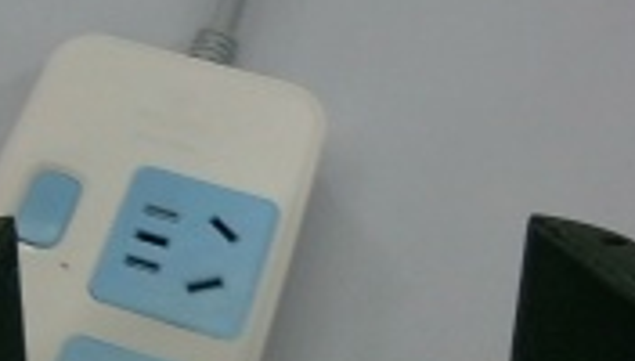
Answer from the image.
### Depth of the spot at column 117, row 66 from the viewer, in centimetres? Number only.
19.0

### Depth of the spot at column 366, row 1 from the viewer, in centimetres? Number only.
25.0

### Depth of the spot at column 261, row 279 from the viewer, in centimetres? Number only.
16.8

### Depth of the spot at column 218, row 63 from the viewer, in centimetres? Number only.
20.0

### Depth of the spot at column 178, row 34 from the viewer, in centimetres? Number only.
23.5

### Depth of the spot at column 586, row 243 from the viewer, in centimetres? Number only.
9.6

